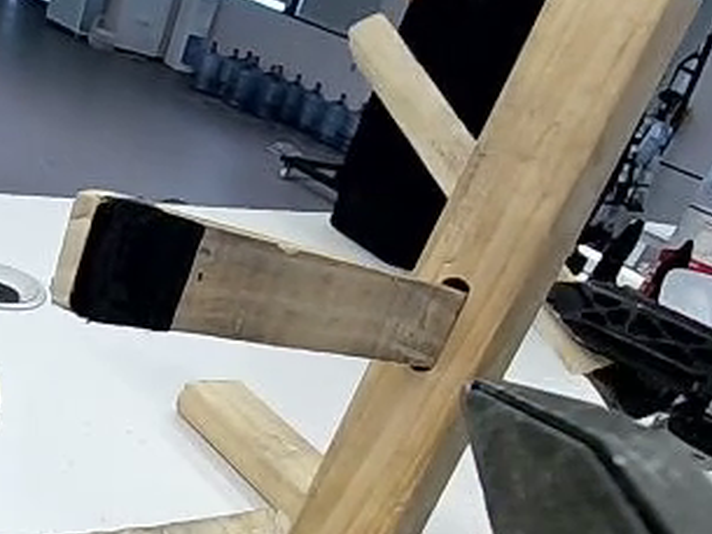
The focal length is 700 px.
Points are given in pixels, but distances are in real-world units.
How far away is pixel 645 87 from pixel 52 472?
0.806ft

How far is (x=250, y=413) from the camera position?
0.344m

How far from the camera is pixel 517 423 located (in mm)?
84

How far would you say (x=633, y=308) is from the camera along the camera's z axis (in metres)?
0.308

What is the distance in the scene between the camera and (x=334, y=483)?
0.219 m

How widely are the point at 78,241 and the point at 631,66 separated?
14.2cm

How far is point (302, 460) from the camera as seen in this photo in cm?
32.7

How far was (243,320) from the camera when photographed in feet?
0.506

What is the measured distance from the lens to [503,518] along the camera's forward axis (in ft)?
0.281

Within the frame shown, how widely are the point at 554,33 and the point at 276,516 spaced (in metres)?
0.188

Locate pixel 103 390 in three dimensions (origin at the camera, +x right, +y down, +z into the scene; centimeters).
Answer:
(-12.8, 6.2, 34.1)

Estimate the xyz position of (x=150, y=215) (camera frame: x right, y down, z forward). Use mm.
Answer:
(-40, -10, 136)

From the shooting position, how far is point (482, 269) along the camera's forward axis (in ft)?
0.671

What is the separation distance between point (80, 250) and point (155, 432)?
0.722 feet

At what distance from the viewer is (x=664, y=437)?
0.073m

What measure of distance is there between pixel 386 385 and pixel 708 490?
149 mm

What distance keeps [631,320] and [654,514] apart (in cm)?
25.9

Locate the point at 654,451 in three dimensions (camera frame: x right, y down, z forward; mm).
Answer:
(28, 18, 70)
